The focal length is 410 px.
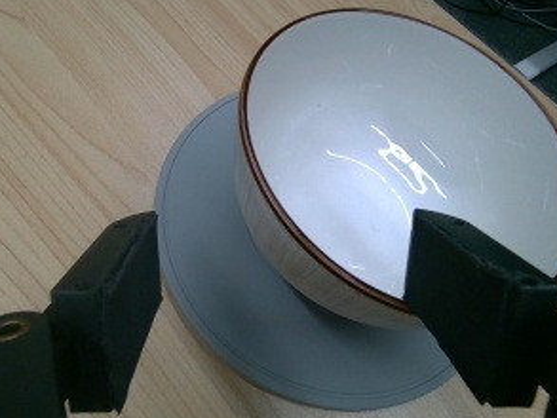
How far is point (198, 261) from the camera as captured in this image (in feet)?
0.539

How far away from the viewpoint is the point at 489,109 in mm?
162

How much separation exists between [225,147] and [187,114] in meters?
0.028

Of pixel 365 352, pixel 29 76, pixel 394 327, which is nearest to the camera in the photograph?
pixel 394 327

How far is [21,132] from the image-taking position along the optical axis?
174mm

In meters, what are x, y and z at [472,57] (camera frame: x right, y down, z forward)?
(0.074, -0.058, 0.163)

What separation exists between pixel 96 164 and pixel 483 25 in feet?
5.843

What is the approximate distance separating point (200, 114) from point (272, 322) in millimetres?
103

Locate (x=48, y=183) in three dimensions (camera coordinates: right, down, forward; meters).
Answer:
(-0.097, -0.011, 0.167)

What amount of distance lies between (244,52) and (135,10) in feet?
0.212

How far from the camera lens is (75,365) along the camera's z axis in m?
0.065

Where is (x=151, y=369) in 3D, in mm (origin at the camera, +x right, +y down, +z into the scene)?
(-46, 58, 146)

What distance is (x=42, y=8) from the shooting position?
20.8cm

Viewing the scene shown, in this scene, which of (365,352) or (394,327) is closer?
(394,327)

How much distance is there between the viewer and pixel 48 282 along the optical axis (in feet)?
0.492

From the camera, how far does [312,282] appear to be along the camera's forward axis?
116 millimetres

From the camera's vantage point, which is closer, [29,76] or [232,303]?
[232,303]

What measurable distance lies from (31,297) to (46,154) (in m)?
0.063

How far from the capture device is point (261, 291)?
0.166 meters

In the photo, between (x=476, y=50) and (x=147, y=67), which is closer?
(x=476, y=50)

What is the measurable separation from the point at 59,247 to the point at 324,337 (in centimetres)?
11.0

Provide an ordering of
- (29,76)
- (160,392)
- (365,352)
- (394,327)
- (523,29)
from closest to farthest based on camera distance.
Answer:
(394,327) < (160,392) < (365,352) < (29,76) < (523,29)

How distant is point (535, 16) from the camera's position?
1.713 m
